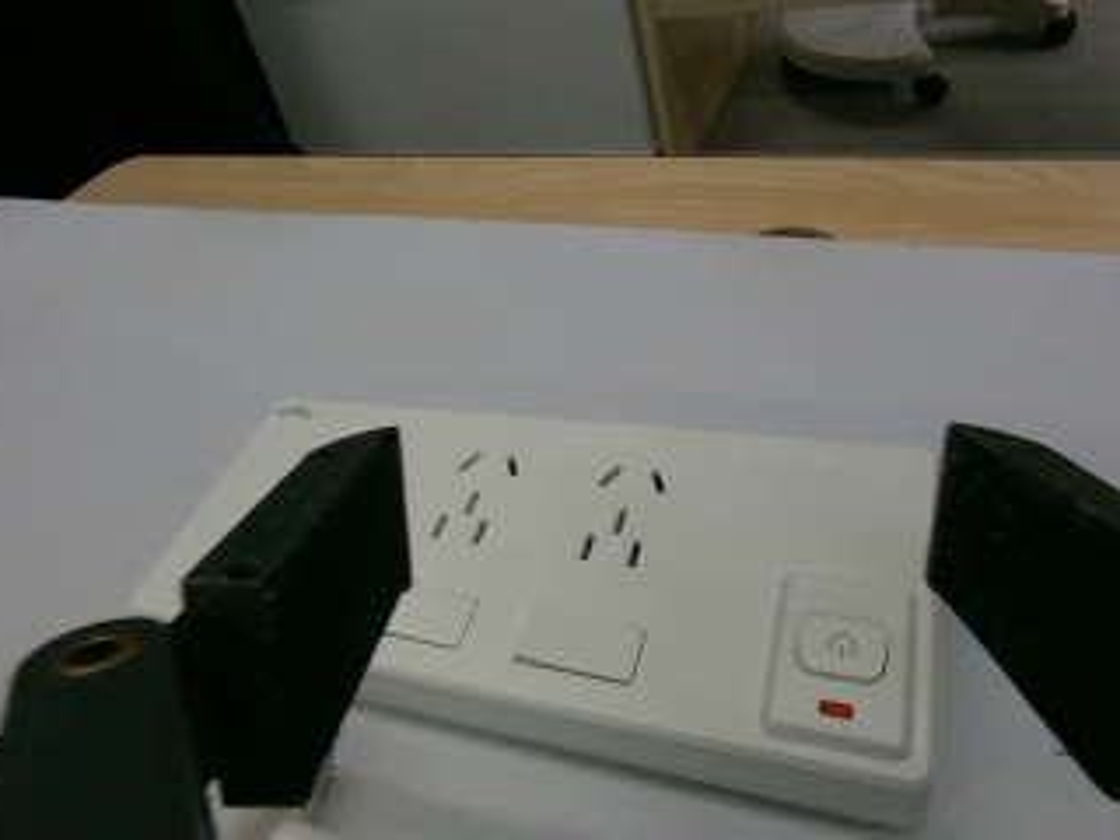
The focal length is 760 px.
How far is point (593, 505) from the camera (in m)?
0.204
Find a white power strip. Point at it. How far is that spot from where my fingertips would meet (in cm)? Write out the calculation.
Where the fingertips would meet: at (664, 463), depth: about 11.2 cm
White power strip: at (663, 617), depth: about 17.7 cm
Forward = object depth - fingertip depth = 17.7 - 11.2 = 6.5 cm
Right of the fingertips: about 0.5 cm
Down from the fingertips: about 3.9 cm
Distance = sqrt(forward^2 + right^2 + down^2) = sqrt(6.5^2 + 0.5^2 + 3.9^2) = 7.6 cm
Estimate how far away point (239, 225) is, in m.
0.427
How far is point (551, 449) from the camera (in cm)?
22.1
